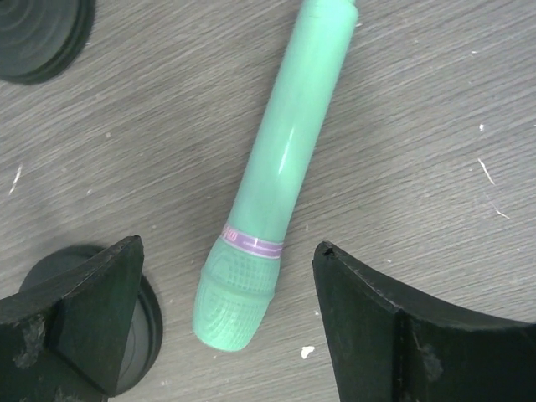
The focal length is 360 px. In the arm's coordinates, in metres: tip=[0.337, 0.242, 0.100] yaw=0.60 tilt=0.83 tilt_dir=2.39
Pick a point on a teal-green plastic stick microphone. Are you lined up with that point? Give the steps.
Teal-green plastic stick microphone: at (239, 271)
Where the gripper would land if lowered vertically: (249, 232)
Offset right in the picture ≈ -0.003 m
Offset up in the picture ≈ -0.021 m
Picture right, in the arm's axes = (cos(yaw), sin(yaw)) = (cos(0.60), sin(0.60)) = (0.825, 0.565)
Picture up, in the arm's axes = (-sin(yaw), cos(yaw)) = (-0.565, 0.825)
Move = offset right * picture right + offset up * picture up = -0.003 * (0.825, 0.565) + (-0.021) * (-0.565, 0.825) = (0.009, -0.019) m
Goal = tip + move = (0.337, 0.242) + (0.009, -0.019) = (0.346, 0.223) m
Distance to move = sqrt(0.009^2 + (-0.019)^2) = 0.021 m
Lined up (within 0.02 m)? 0.021 >= 0.02, so no
